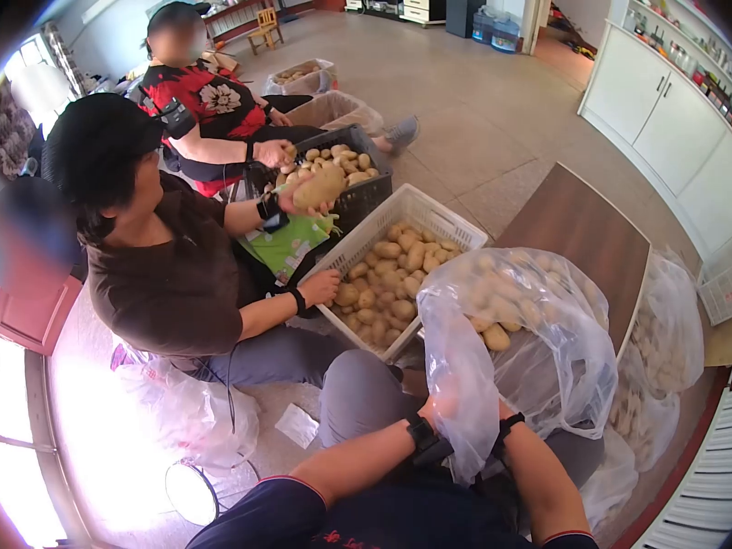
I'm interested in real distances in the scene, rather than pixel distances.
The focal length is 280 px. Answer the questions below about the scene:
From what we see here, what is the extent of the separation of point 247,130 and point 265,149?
0.18m

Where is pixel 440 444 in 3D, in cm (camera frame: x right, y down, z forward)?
(12.4, 28.5, 39.8)

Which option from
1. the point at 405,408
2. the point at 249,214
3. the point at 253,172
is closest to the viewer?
the point at 405,408

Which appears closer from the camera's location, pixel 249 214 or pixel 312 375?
pixel 312 375

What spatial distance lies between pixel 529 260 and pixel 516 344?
0.747 feet

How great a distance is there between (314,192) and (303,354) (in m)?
0.35

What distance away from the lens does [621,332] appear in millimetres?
602

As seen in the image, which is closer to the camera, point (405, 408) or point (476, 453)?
point (476, 453)

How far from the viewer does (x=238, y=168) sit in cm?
119.6

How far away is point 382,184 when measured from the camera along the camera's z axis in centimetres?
91.1

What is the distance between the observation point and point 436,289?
0.58 m

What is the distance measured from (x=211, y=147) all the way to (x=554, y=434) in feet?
4.12

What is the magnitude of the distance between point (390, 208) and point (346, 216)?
16.8 cm

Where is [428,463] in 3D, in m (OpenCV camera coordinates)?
(0.103, 0.315, 0.385)

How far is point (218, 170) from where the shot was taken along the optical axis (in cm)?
88.8

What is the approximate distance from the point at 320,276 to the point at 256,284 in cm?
19.4

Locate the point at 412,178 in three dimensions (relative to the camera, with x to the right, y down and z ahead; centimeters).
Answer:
(21.2, -44.5, 123.8)

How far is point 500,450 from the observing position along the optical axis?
0.45 metres

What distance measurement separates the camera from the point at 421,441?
1.323ft

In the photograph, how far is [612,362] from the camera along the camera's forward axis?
17.06 inches

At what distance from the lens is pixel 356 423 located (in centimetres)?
42.2

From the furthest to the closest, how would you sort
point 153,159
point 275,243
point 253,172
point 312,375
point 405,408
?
point 253,172, point 275,243, point 312,375, point 405,408, point 153,159

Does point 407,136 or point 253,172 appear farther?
point 407,136
